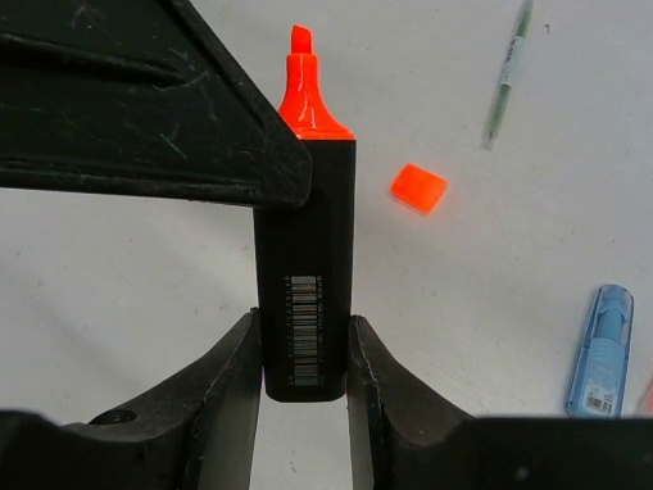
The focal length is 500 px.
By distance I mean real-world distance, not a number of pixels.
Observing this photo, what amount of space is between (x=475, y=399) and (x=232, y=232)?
0.196 metres

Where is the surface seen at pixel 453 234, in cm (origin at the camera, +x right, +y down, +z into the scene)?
(8.5, -0.7, 33.6)

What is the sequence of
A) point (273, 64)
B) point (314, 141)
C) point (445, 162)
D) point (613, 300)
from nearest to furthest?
point (314, 141)
point (613, 300)
point (445, 162)
point (273, 64)

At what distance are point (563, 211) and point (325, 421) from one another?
0.207 m

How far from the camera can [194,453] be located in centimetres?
6.4

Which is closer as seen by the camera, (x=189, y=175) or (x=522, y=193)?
(x=189, y=175)

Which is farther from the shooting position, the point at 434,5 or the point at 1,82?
the point at 434,5

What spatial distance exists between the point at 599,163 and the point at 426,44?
16.4 centimetres

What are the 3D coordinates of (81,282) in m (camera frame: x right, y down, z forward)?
(-0.176, 0.027, 0.359)

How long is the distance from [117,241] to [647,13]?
439mm

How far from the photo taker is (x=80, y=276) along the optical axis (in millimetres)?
361

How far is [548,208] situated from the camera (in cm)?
33.5

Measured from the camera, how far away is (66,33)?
90 mm

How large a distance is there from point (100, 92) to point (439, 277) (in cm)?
26.2

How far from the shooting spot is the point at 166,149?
99mm

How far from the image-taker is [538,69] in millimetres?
385

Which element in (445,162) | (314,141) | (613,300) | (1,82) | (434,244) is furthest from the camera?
(445,162)

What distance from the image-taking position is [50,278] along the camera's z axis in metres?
0.364

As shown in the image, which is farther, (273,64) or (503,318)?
(273,64)

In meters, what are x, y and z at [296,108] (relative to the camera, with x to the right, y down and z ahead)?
(-0.007, -0.033, 0.126)

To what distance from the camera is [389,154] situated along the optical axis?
0.370m

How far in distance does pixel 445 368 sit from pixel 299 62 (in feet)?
0.737

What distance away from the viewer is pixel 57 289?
359 millimetres
